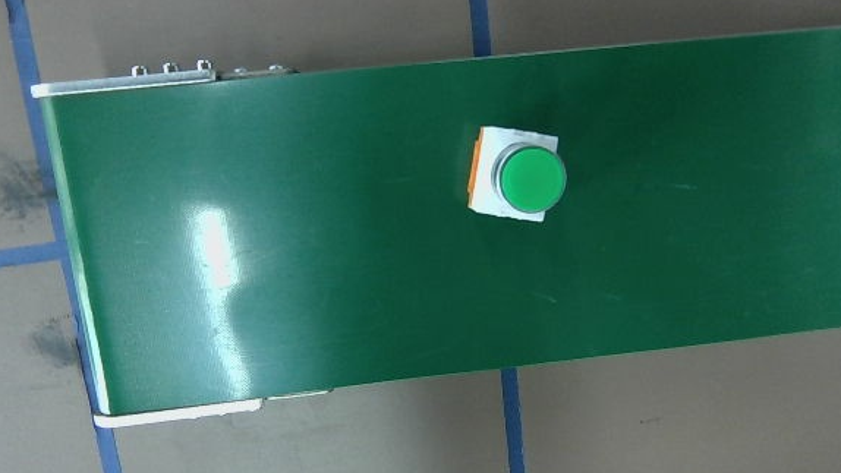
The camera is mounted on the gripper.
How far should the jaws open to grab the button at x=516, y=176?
2.7 cm
